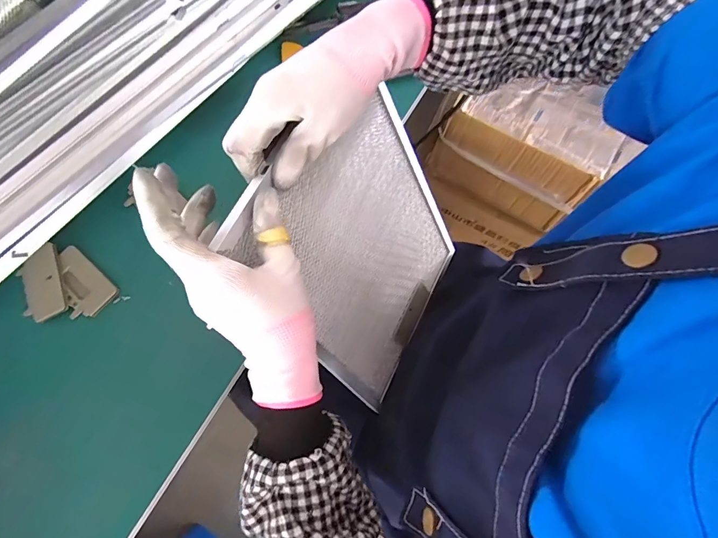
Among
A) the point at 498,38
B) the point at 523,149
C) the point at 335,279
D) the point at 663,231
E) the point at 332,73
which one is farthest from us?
the point at 523,149

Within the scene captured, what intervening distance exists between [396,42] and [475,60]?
0.063m

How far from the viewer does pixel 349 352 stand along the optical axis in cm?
43.6

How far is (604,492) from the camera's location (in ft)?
0.637

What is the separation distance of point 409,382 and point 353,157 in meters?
0.262

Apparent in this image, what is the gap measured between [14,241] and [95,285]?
0.303 feet

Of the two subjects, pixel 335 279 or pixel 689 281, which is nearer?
pixel 689 281

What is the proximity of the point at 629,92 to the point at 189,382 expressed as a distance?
476mm

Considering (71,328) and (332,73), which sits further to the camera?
(71,328)

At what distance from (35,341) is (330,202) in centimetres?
36.7

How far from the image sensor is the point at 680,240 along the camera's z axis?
0.231 meters

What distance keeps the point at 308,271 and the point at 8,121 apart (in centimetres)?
38.3

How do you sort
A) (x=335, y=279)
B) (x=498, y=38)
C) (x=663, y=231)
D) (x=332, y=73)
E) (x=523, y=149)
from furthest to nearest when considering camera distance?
(x=523, y=149)
(x=335, y=279)
(x=498, y=38)
(x=332, y=73)
(x=663, y=231)

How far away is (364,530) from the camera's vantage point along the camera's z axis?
0.310 metres

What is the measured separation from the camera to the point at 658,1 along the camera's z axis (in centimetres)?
28.8

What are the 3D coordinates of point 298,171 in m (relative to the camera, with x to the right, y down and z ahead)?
(-0.045, -0.069, 0.288)

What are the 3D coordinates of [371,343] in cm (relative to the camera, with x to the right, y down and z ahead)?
(1.3, 8.7, 48.0)

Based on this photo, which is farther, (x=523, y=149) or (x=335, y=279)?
(x=523, y=149)

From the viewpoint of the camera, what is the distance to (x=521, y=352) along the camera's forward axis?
268mm

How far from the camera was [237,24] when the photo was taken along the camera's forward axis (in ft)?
1.625

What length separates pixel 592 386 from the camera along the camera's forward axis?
22.1 centimetres

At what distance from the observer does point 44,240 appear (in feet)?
1.437

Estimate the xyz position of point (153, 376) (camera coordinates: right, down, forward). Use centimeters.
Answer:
(-22.8, 11.9, 43.0)
